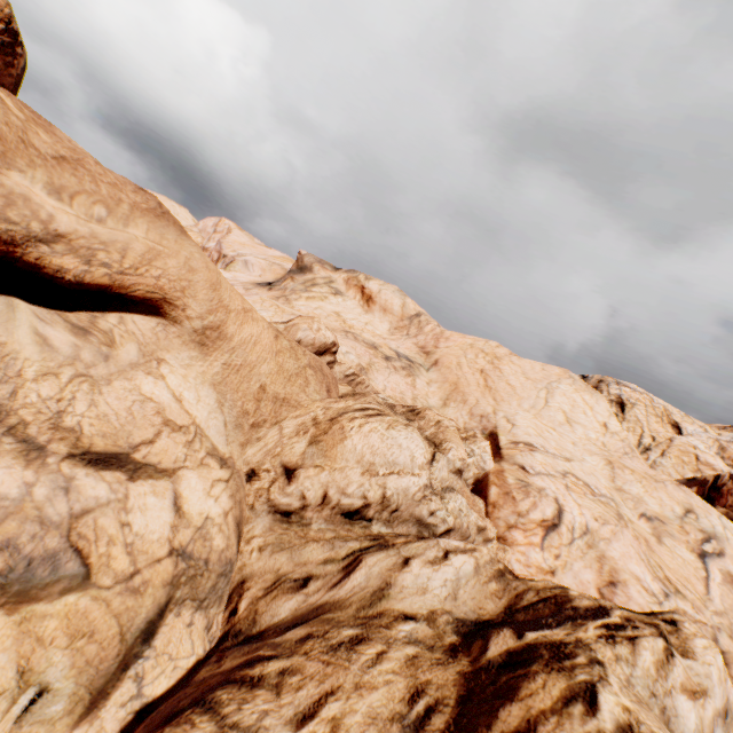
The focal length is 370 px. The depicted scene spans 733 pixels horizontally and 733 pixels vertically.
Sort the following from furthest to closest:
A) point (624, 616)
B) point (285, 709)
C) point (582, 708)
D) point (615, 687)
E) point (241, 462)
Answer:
1. point (241, 462)
2. point (624, 616)
3. point (285, 709)
4. point (615, 687)
5. point (582, 708)

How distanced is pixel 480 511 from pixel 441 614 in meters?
6.62

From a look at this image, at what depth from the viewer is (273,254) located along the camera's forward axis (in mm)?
47562

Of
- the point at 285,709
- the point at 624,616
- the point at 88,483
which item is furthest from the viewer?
the point at 88,483

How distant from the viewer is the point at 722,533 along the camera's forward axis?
1516 cm

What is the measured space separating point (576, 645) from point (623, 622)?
3.67 ft

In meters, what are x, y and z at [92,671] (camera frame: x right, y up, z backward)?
(-4.30, -4.78, -5.74)

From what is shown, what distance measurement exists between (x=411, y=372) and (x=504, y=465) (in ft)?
32.0

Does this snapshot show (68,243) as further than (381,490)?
No

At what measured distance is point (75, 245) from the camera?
293 inches

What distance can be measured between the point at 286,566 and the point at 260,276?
35294 mm

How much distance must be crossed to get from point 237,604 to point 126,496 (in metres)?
3.56

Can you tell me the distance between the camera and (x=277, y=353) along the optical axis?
11531 mm

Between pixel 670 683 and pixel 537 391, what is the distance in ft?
63.0

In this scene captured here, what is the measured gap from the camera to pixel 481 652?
5.07 meters

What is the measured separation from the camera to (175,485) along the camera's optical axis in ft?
26.2

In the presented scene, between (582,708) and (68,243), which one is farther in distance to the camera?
(68,243)

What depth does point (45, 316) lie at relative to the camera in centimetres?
779

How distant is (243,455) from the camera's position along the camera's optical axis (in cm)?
1084

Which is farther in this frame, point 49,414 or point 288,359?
point 288,359

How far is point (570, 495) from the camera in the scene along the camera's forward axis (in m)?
15.5

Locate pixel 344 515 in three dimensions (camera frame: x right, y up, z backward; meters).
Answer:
(-0.56, -3.78, -9.26)

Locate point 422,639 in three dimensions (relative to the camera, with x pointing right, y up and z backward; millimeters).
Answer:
(851, -4187, -5617)
